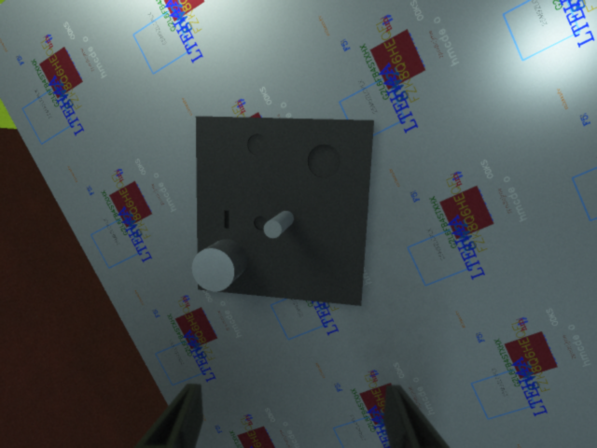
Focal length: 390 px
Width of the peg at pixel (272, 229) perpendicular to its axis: 0.7 in
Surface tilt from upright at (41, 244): 0 deg
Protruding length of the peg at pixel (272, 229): 2.6 in
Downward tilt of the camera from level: 76 deg
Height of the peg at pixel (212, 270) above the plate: 1.8 in
